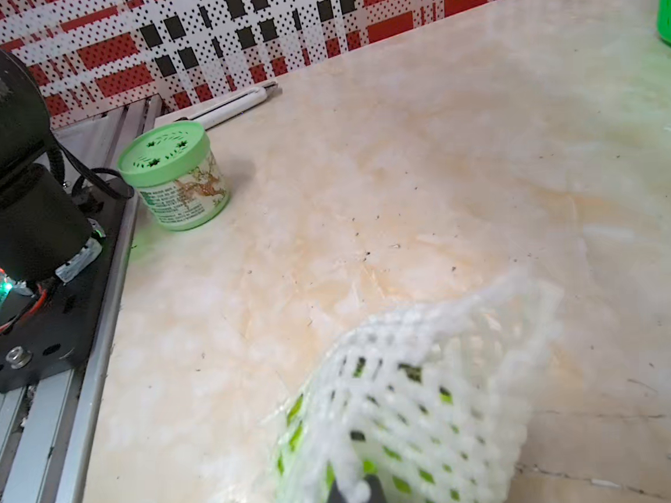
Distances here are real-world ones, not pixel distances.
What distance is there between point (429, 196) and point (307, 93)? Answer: I'd say 229 millimeters.
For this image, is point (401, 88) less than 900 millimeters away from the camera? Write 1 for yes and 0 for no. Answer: 1
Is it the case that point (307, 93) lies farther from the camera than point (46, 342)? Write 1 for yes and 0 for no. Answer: 1
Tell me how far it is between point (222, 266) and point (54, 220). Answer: It's about 114 millimeters.
